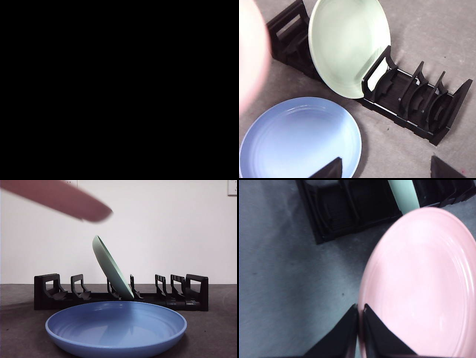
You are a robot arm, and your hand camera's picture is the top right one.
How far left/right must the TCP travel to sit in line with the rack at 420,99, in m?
right 0.071 m
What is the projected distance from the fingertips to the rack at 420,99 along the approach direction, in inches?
12.8 in
